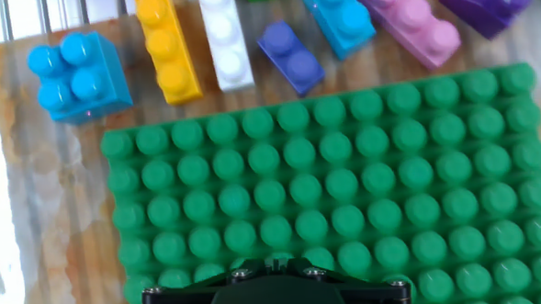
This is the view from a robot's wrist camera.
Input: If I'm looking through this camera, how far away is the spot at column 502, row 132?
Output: Around 353 millimeters.
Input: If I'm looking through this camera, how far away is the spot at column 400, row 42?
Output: Around 388 millimeters.
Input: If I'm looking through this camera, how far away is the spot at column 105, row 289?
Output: Around 404 millimeters.
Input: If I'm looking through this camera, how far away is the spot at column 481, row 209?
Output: Around 351 millimeters.
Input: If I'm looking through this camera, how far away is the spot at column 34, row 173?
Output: Around 415 millimeters.
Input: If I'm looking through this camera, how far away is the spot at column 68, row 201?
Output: Around 411 millimeters.
